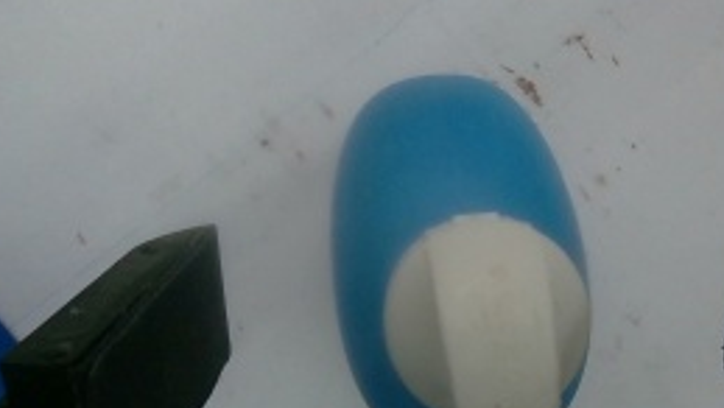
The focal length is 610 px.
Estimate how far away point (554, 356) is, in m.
0.088
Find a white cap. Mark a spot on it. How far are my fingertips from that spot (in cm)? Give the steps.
Where the fingertips would meet: at (465, 256), depth ≈ 11.4 cm
White cap: at (490, 325), depth ≈ 8.6 cm
Forward = object depth − fingertip depth = 8.6 − 11.4 = -2.8 cm
Right of the fingertips ≈ 0.1 cm
Down from the fingertips ≈ 0.8 cm
Total distance = √(forward² + right² + down²) = √((-2.8)² + 0.1² + 0.8²) = 2.9 cm
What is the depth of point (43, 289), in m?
0.274
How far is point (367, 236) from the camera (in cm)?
11.0
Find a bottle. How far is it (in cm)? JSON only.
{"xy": [457, 258], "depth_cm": 9.1}
